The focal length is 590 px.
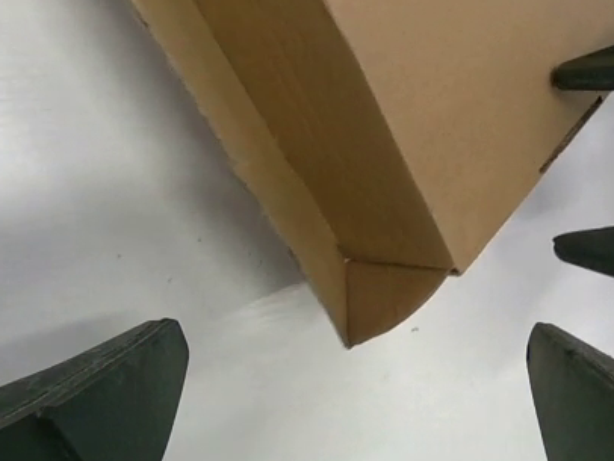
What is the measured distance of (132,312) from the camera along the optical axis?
19.8 cm

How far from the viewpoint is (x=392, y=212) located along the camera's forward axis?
200 millimetres

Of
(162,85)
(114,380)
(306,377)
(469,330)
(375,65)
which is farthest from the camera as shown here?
(469,330)

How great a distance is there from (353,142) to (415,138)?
0.020 m

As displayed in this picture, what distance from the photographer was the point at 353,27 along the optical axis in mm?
168

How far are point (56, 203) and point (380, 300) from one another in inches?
4.31

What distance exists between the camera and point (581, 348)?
113 millimetres

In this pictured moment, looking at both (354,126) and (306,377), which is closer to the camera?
(354,126)

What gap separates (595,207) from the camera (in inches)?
15.01

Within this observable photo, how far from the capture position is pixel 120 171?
0.195 metres

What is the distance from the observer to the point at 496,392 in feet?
1.053

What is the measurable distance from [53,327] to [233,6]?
0.110 m

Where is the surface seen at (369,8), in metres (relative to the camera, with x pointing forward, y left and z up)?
(0.171, -0.018, 0.063)

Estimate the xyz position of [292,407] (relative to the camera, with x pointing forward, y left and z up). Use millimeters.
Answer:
(237, 6, -71)

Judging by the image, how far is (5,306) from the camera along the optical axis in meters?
0.176

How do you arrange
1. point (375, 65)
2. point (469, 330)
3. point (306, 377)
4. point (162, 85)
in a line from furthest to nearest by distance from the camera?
point (469, 330) > point (306, 377) > point (162, 85) > point (375, 65)

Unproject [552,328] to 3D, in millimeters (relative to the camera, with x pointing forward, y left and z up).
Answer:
(132, -57, -23)

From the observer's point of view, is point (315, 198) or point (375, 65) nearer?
point (375, 65)

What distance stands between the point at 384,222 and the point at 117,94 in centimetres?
9.5

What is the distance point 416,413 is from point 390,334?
45mm

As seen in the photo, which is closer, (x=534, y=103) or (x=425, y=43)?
(x=425, y=43)

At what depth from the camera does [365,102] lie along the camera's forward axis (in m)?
0.177

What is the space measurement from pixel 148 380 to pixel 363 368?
0.475 feet
